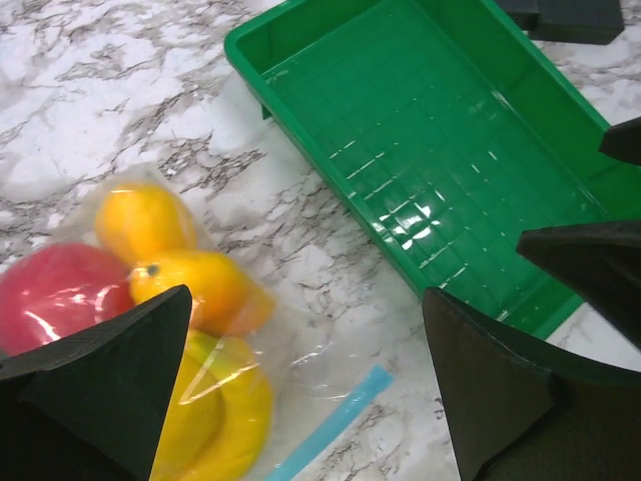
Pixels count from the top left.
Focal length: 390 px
Among the orange oblong fruit seen at (232, 306) and the round yellow fruit seen at (141, 222), the end effector's fingertips are closer to the orange oblong fruit.
